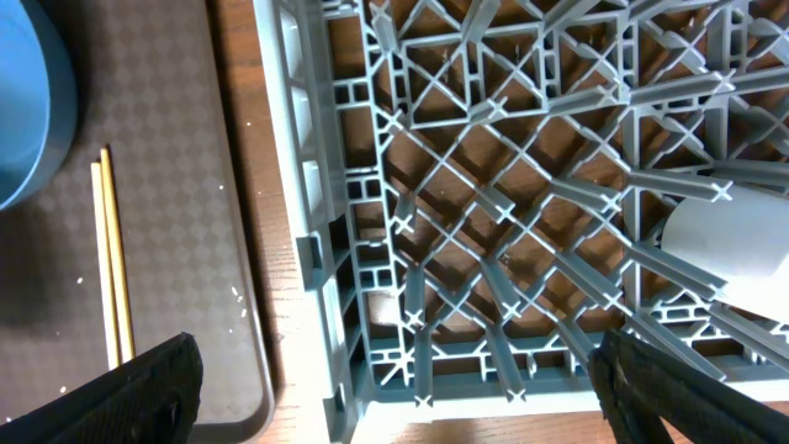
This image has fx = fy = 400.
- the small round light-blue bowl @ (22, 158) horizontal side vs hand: left
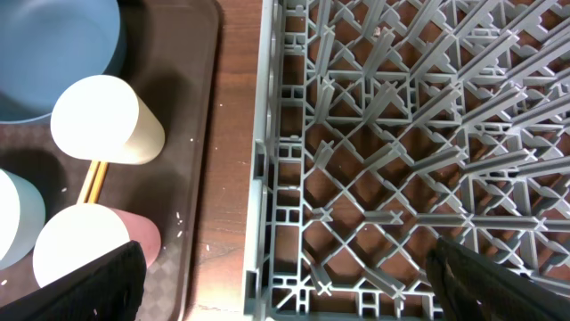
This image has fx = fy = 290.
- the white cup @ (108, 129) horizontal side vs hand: left
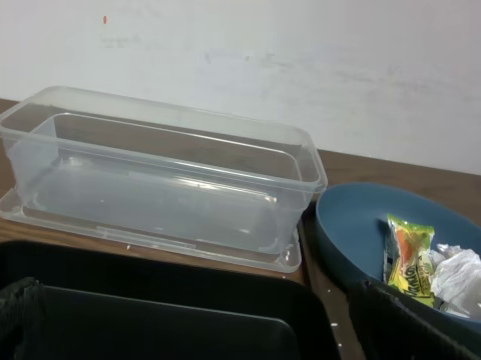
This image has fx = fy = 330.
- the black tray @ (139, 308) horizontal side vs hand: left
